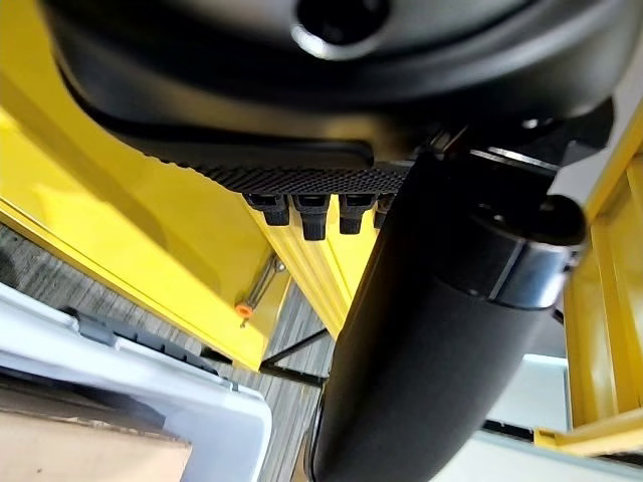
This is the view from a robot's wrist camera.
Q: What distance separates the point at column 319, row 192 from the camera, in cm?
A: 9.5 centimetres
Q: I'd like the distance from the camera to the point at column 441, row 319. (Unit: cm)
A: 5.8 centimetres
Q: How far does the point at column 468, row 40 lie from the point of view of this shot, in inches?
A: 1.6 inches
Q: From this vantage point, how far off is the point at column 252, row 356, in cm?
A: 81.9 centimetres
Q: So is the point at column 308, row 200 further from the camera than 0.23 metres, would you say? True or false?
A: false
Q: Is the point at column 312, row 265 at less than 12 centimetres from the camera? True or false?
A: false
